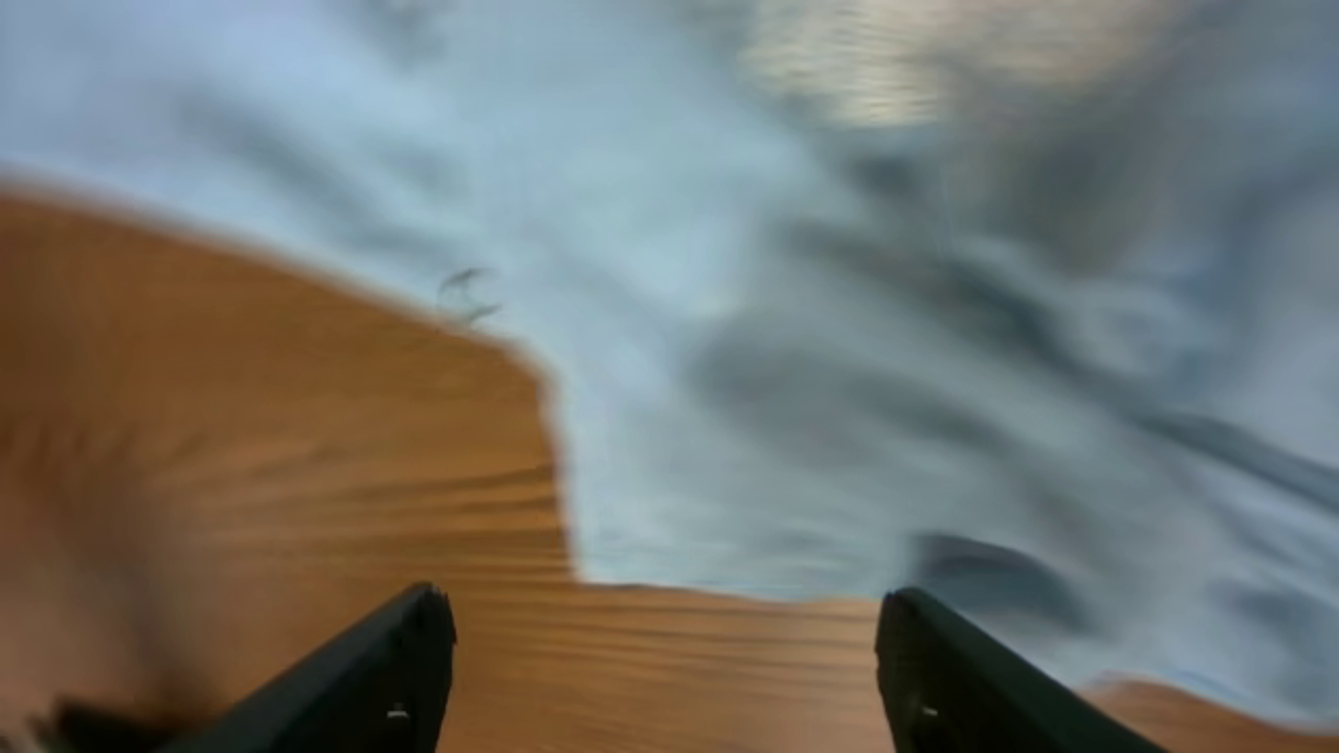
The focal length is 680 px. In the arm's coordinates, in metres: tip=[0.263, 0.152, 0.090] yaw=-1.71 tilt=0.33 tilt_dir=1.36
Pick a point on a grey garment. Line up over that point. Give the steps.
Grey garment: at (825, 440)
Spot straight below the gripper: (785, 364)
Gap right in the picture ~ 0.013 m
Gap up in the picture ~ -0.021 m
Picture right, in the arm's axes = (cos(yaw), sin(yaw)) = (cos(-1.71), sin(-1.71)) = (-0.139, -0.990)
Picture up, in the arm's axes = (-sin(yaw), cos(yaw)) = (0.990, -0.139)
Move = gap right * picture right + gap up * picture up = 0.013 * (-0.139, -0.990) + (-0.021) * (0.990, -0.139) = (-0.023, -0.010) m
Target = tip + move = (0.263, 0.152) + (-0.023, -0.010) = (0.240, 0.142) m
Length of the move = sqrt((-0.023)**2 + (-0.010)**2) = 0.025 m
Lined up already (within 0.02 m)? 0.025 >= 0.02, so no
